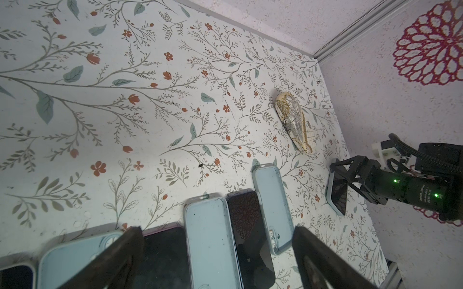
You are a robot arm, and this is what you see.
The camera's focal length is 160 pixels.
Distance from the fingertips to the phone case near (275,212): 26.0 centimetres.
